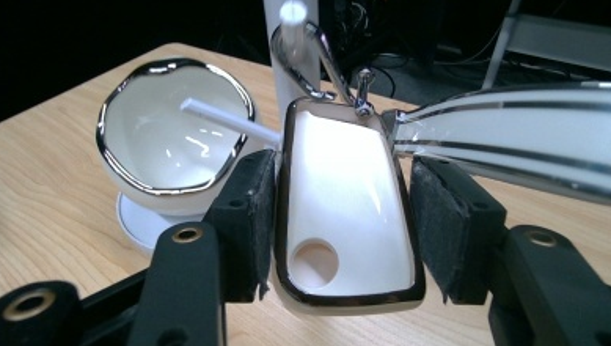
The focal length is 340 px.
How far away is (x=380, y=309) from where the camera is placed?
0.270 feet

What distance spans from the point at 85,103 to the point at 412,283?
0.556 m

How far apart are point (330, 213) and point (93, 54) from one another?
1.169m

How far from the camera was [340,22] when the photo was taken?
5.495 ft

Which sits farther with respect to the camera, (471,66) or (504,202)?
(471,66)

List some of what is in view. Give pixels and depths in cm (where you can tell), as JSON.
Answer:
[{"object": "upright post", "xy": [289, 55]}, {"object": "white chrome-rimmed utensil", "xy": [344, 183], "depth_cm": 9.9}, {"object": "long white striped handle", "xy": [533, 139]}, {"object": "chrome-rimmed white bowl", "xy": [171, 126], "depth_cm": 32.6}]

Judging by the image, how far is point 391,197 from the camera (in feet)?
0.318

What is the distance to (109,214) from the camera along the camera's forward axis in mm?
337

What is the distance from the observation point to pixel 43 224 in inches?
13.20

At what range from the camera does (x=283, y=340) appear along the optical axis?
0.237 meters

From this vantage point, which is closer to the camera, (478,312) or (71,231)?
(478,312)

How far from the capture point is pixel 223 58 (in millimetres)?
566

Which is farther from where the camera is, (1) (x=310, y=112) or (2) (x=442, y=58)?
(2) (x=442, y=58)

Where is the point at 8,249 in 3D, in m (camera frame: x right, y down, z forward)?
(-0.269, 0.069, 0.317)

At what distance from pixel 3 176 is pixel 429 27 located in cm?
152.3

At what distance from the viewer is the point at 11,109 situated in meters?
0.887

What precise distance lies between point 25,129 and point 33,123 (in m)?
0.015

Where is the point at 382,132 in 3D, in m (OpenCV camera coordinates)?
(0.027, -0.014, 0.117)
